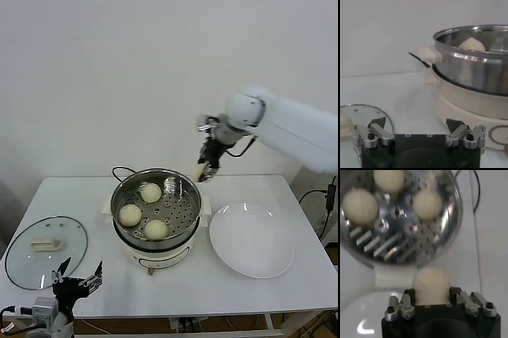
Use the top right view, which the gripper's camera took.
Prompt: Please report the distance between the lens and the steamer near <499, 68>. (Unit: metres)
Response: 0.235 m

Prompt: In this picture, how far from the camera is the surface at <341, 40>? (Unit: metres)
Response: 0.577 m

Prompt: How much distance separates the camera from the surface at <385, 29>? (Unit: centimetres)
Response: 58.5 cm

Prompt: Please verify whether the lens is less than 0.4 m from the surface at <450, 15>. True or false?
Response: false

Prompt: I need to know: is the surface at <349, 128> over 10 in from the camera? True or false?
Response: true

